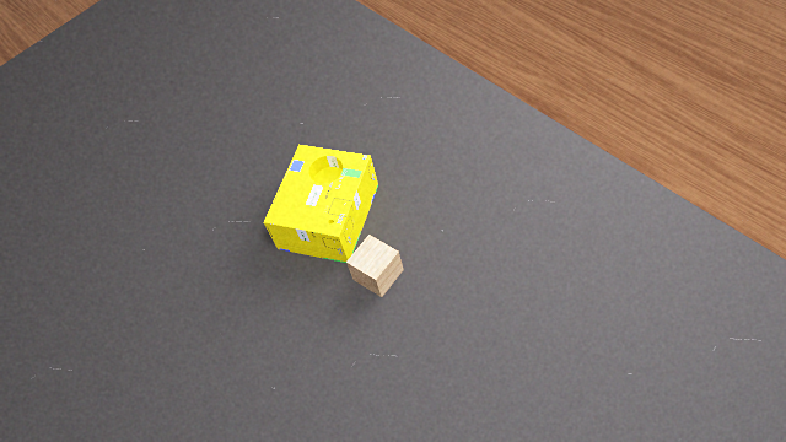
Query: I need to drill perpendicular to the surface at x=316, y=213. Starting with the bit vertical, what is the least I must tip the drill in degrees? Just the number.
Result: 0
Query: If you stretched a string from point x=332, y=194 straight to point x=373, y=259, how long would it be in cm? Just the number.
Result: 7.9
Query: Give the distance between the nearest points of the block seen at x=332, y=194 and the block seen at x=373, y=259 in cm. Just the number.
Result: 1.5
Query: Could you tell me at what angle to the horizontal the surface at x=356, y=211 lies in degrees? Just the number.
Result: 90
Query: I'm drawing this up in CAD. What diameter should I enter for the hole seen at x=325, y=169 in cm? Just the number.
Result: 3.5
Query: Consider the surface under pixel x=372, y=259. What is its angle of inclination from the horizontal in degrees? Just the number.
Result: 0
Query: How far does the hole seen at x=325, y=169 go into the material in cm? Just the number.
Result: 1.9
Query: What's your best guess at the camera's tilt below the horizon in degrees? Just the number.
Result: 56
